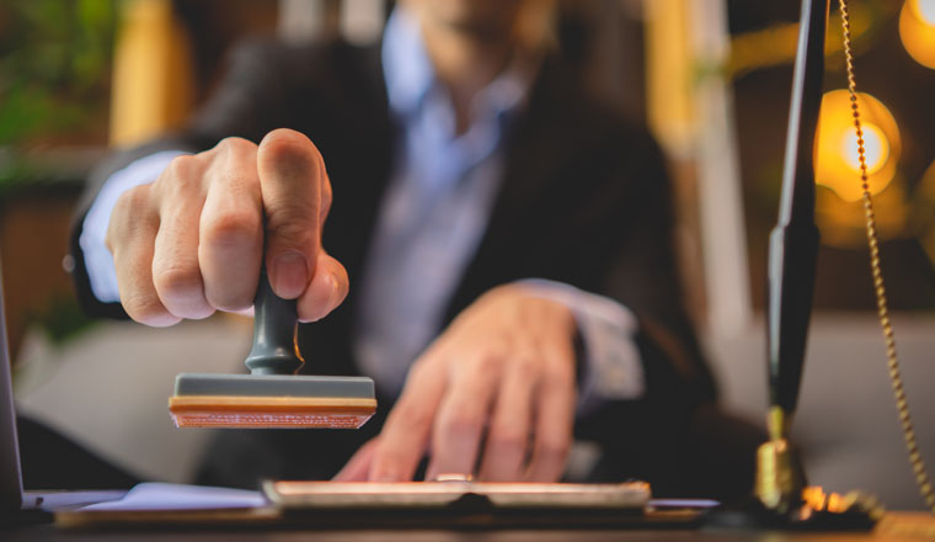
**Quick one: depth of the clipboard? [mm] Just the number.**
434

**the depth at the white paper at pixel [181, 499]? [mm] Just the number.**
499

**depth of point [805, 139] relative to point [278, 352], how much more
[mm] Just the number.**
79

**Can you tell how far point [455, 457] is from the camera? [mm] Just the number.**
579

**Depth to point [290, 242], please. [mm] Just the number.**
450

**How much distance lies between point [455, 457] and the white paper at pixel [181, 499], point to point? [mm] Just the number.**
166

